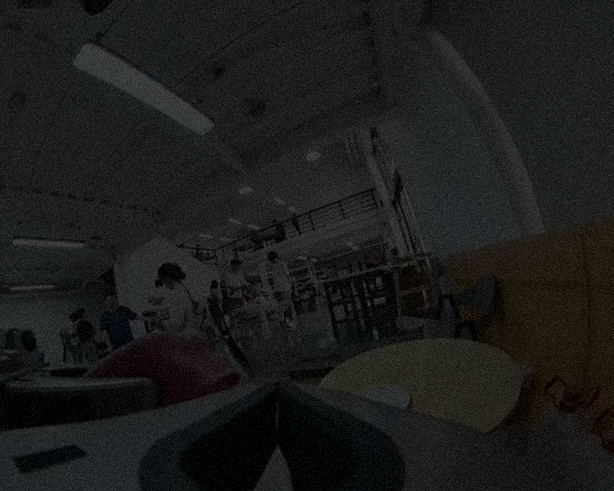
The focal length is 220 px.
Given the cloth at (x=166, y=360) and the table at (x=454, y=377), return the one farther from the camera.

table

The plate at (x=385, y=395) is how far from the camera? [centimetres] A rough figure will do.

51

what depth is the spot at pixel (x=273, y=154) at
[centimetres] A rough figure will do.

266

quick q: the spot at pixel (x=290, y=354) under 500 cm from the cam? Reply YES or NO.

YES

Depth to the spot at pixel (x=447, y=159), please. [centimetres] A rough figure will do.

164

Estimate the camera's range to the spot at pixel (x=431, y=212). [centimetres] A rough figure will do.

249

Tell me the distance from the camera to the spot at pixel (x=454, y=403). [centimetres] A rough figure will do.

39

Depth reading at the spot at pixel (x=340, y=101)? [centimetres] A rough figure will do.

236

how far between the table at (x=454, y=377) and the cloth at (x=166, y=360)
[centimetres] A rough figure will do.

70

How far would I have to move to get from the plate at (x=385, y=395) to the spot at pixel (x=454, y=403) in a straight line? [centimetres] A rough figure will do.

18

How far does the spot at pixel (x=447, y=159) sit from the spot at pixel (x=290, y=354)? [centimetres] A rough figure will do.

280

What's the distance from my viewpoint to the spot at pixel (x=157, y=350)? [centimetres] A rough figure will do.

12

